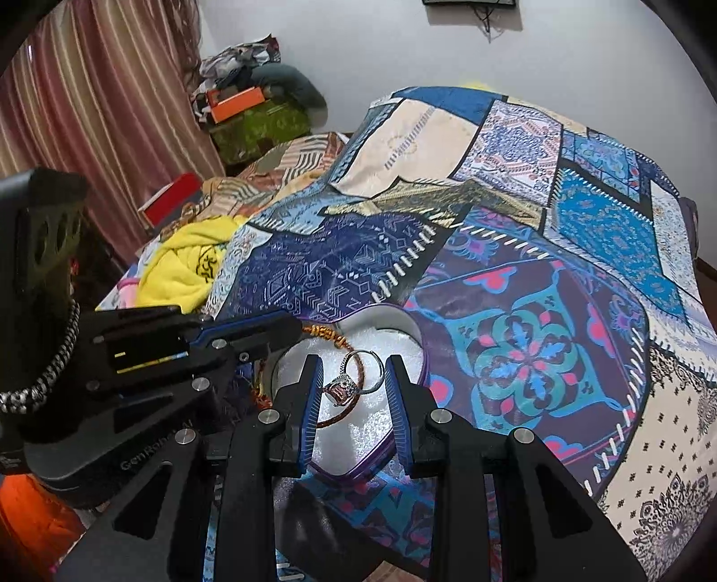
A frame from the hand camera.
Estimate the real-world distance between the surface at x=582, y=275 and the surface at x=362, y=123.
49.6 centimetres.
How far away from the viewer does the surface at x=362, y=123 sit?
48.8 centimetres.
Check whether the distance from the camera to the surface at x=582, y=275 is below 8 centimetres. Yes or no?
No.
